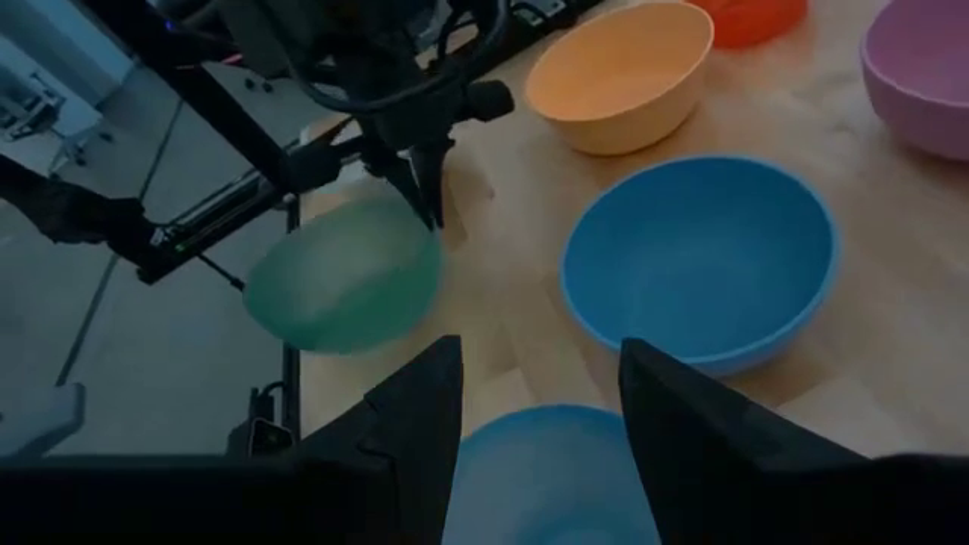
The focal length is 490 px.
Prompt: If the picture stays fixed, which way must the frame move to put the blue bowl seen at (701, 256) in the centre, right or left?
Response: right

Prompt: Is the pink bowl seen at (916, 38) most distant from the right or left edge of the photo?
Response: left

